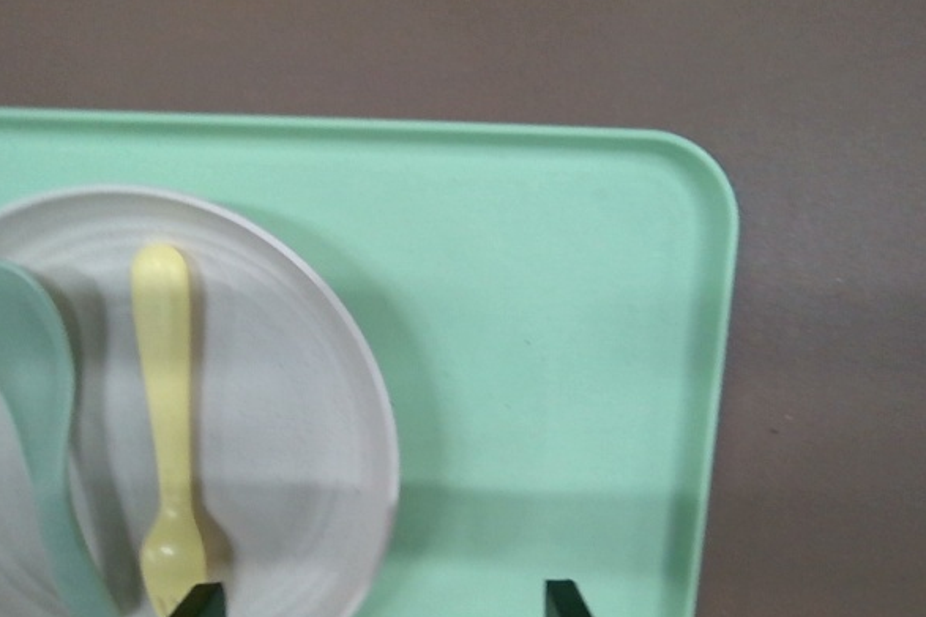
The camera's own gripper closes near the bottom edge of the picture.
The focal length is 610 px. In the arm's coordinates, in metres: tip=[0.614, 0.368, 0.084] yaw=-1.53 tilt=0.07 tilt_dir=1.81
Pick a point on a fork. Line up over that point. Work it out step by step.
Fork: pixel (172, 556)
Where the gripper would land: (411, 499)
Error right in the image: about -0.092 m
Error up in the image: about -0.017 m
Image right, in the arm's axes = (cos(yaw), sin(yaw)) = (cos(-1.53), sin(-1.53)) = (0.041, -0.999)
Image up, in the arm's axes = (-sin(yaw), cos(yaw)) = (0.999, 0.041)
Move = error right * image right + error up * image up = -0.092 * (0.041, -0.999) + (-0.017) * (0.999, 0.041) = (-0.021, 0.091) m
Target = tip + move = (0.614, 0.368) + (-0.021, 0.091) = (0.593, 0.459) m
Length of the move = sqrt((-0.021)^2 + 0.091^2) = 0.093 m
Lined up to begin with (within 0.02 m)? 0.093 >= 0.02, so no
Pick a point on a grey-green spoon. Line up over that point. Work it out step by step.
Grey-green spoon: pixel (10, 319)
Where the gripper would land: (411, 499)
Error right in the image: about -0.141 m
Error up in the image: about 0.075 m
Image right, in the arm's axes = (cos(yaw), sin(yaw)) = (cos(-1.53), sin(-1.53)) = (0.041, -0.999)
Image up, in the arm's axes = (-sin(yaw), cos(yaw)) = (0.999, 0.041)
Move = error right * image right + error up * image up = -0.141 * (0.041, -0.999) + 0.075 * (0.999, 0.041) = (0.069, 0.144) m
Target = tip + move = (0.614, 0.368) + (0.069, 0.144) = (0.683, 0.512) m
Length of the move = sqrt(0.069^2 + 0.144^2) = 0.160 m
Lined up to begin with (within 0.02 m)? 0.160 >= 0.02, so no
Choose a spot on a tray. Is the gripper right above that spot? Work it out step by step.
Tray: pixel (533, 275)
Where the gripper would land: (411, 499)
Error right in the image: about 0.049 m
Error up in the image: about 0.088 m
Image right, in the arm's axes = (cos(yaw), sin(yaw)) = (cos(-1.53), sin(-1.53)) = (0.041, -0.999)
Image up, in the arm's axes = (-sin(yaw), cos(yaw)) = (0.999, 0.041)
Move = error right * image right + error up * image up = 0.049 * (0.041, -0.999) + 0.088 * (0.999, 0.041) = (0.090, -0.045) m
Target = tip + move = (0.614, 0.368) + (0.090, -0.045) = (0.704, 0.323) m
Length of the move = sqrt(0.090^2 + (-0.045)^2) = 0.101 m
Lined up (within 0.02 m)? 0.101 >= 0.02, so no
